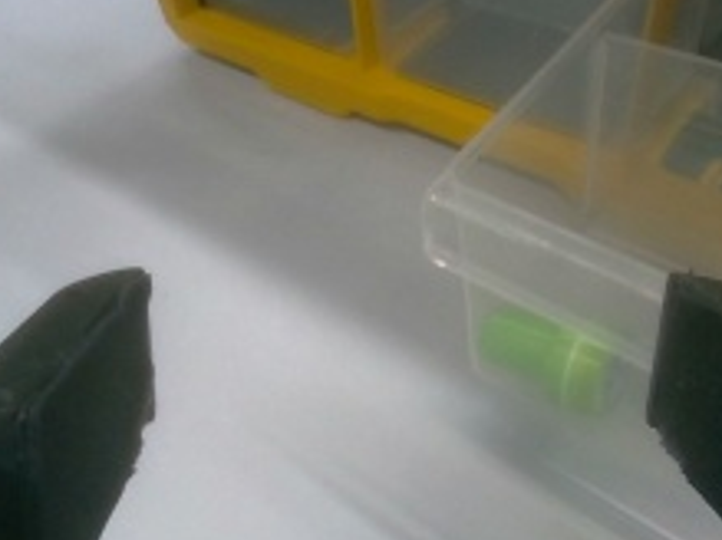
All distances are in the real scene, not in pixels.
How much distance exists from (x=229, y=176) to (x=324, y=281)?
80 millimetres

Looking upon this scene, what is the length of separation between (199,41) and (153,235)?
12.9 cm

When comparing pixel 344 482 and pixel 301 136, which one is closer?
pixel 344 482

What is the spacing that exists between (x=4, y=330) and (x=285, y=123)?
0.15m

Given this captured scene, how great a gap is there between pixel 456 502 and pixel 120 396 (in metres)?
0.15

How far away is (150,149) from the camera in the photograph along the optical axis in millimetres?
338

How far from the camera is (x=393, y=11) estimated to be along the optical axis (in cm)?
29.0

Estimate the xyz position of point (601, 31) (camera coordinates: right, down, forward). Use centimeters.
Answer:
(6.2, -6.2, 18.7)

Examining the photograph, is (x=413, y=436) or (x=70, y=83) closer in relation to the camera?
(x=413, y=436)

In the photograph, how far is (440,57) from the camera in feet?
0.95

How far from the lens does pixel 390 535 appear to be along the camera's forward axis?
205mm

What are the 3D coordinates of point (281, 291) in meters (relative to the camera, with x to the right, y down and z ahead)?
(-0.030, 0.008, 0.269)

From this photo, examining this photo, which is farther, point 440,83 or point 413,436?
point 440,83

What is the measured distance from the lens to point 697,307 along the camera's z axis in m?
0.09

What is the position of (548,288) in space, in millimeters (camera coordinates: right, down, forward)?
(37, 4, 142)

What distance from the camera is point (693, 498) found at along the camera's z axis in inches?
7.97

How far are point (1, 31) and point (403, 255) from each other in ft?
1.06

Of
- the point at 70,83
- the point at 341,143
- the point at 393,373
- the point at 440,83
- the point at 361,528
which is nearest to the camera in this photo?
the point at 361,528

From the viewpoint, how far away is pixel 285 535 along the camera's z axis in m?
0.21

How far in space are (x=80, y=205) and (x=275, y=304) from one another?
115 mm

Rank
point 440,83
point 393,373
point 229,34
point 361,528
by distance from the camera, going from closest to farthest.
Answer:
point 361,528
point 393,373
point 440,83
point 229,34

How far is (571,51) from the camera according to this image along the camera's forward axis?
17.7 centimetres

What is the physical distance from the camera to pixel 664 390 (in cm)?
9.9
